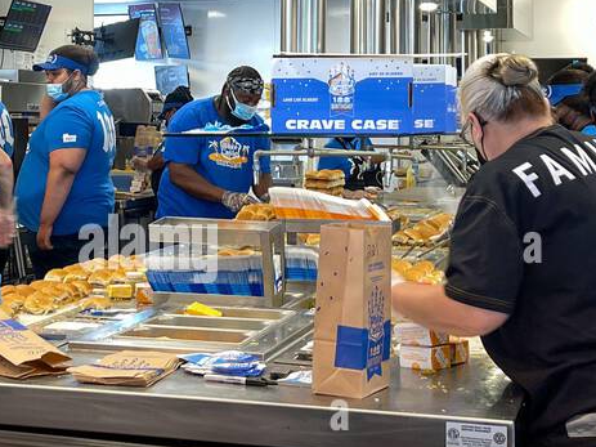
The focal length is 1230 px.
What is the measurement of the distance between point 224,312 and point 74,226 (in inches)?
127

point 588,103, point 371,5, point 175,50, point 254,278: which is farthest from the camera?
point 175,50

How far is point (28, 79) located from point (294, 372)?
10249 millimetres

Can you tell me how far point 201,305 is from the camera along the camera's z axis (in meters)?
3.91

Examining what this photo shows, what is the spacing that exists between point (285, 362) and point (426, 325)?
45cm

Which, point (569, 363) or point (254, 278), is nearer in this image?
point (569, 363)

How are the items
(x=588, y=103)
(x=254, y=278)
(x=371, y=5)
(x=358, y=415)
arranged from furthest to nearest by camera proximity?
(x=371, y=5)
(x=588, y=103)
(x=254, y=278)
(x=358, y=415)

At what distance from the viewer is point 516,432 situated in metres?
2.69

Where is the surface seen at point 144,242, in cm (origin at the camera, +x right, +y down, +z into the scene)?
(-95, 12, 765)

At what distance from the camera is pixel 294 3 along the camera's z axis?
5.82 metres

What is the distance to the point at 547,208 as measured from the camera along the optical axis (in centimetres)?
264

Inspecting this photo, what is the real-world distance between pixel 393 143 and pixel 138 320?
1307mm

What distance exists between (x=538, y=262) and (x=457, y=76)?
1955 mm

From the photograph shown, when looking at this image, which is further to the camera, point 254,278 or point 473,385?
point 254,278

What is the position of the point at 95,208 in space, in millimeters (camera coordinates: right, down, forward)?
(-1149, -90, 6971)

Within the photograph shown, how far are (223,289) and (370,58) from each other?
957 mm

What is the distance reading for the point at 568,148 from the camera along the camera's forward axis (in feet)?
9.04

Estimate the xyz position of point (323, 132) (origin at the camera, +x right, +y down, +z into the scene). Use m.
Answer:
(0.08, -0.31, 4.29)

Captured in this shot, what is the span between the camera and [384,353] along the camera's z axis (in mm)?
2760

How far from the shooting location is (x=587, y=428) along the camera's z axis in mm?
2635

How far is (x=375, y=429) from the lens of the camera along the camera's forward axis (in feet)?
8.39

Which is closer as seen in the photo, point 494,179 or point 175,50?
point 494,179

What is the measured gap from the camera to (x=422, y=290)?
2.73 metres
